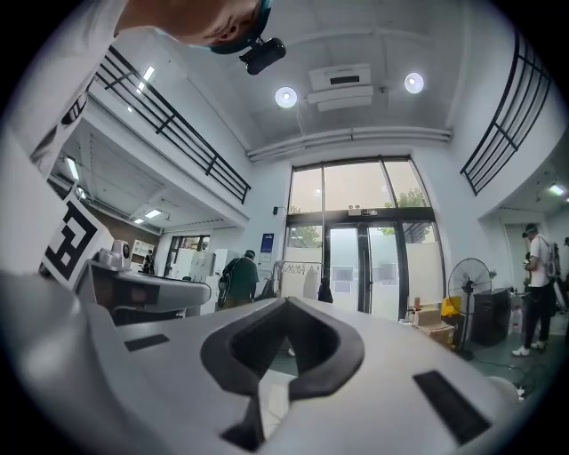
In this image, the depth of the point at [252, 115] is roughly 326.4 cm.
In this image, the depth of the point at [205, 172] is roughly 236.5 cm.
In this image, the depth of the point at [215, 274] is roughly 264.2 cm.
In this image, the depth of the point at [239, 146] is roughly 341.7 cm.
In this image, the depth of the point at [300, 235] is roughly 305.3 cm.
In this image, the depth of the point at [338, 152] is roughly 319.8 cm.
